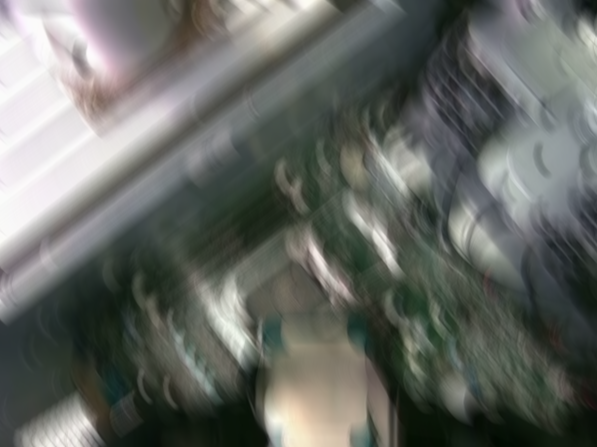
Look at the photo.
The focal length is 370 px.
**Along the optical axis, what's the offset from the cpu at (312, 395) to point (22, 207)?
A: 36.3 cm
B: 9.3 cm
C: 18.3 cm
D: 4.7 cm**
C

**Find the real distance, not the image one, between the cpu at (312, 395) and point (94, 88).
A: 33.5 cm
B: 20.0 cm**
A

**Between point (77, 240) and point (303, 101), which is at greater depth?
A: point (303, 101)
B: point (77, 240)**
A

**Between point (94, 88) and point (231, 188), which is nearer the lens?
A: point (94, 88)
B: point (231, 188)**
B

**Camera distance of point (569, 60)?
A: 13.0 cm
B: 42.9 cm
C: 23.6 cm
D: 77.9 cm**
C

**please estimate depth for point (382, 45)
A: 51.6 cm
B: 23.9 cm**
B

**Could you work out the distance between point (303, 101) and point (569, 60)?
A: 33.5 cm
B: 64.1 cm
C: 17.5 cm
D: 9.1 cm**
C

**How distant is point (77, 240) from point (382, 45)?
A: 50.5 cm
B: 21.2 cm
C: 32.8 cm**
B

